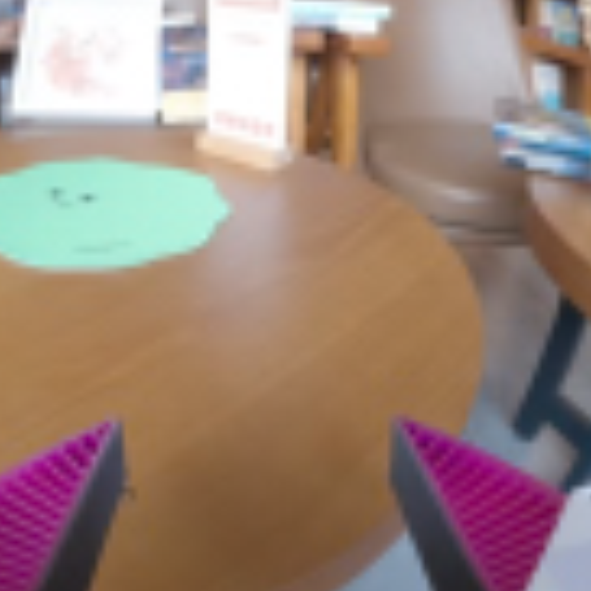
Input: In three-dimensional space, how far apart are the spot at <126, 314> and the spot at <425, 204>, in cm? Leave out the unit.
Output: 61.3
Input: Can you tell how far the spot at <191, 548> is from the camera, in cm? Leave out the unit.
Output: 22.0
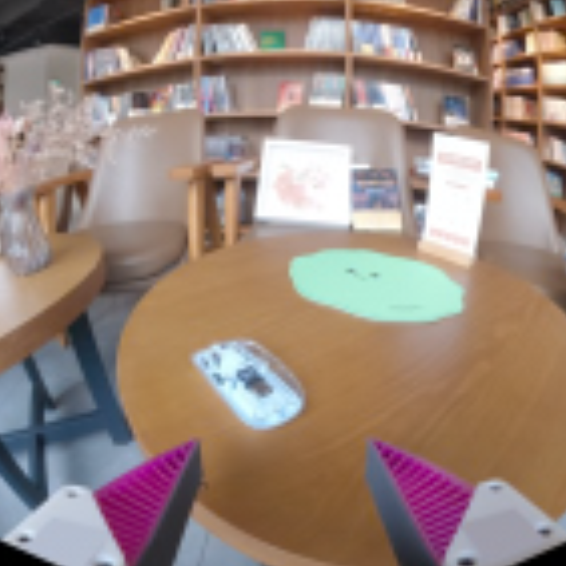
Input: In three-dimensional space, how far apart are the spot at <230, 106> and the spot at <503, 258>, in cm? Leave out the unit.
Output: 175.8
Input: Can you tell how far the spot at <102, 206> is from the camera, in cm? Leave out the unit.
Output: 119.6
